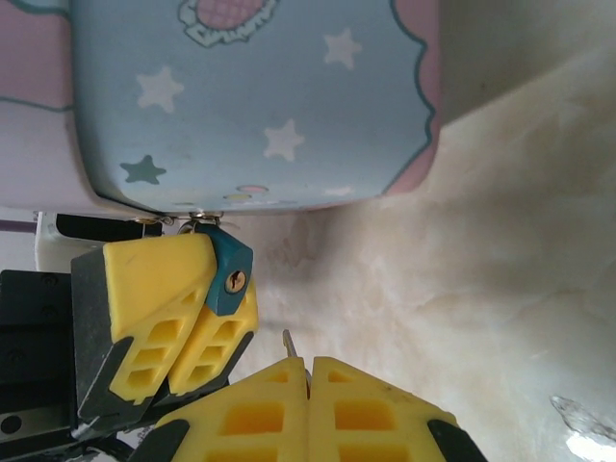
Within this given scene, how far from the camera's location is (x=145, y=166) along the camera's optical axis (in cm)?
7.0

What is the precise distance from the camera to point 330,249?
192 millimetres

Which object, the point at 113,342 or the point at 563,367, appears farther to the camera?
the point at 113,342

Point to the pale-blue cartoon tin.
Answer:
(251, 86)

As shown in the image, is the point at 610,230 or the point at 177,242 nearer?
the point at 610,230

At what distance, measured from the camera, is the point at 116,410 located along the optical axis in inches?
5.25

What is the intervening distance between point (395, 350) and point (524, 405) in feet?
0.180

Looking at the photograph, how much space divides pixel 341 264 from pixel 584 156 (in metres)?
0.115

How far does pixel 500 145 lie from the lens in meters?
0.102

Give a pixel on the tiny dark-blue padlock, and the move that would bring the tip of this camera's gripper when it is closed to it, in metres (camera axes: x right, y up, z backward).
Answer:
(228, 262), offset (-0.026, 0.027, -0.027)

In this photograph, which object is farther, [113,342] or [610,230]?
[113,342]

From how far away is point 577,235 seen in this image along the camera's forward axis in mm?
86

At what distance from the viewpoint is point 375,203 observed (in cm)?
15.5

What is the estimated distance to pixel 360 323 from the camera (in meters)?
0.173

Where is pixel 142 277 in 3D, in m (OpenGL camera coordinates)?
(-0.053, -0.014, -0.120)

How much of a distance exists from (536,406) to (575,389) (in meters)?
0.013

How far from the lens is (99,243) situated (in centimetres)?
18.5

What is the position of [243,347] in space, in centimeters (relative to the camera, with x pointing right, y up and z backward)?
(-2.7, -4.6, -15.5)

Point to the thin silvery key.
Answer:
(288, 342)

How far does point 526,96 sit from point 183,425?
106 mm
